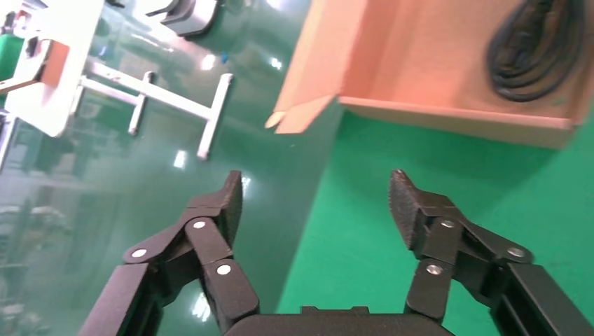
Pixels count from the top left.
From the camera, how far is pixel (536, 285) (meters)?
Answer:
Approx. 0.086 m.
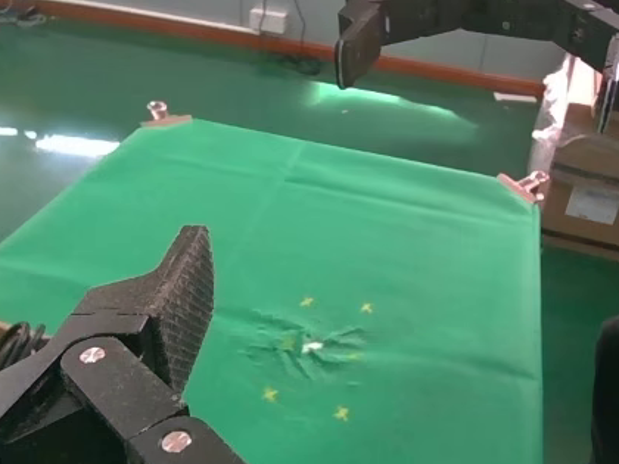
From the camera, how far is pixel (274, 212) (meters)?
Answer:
Approx. 0.805 m.
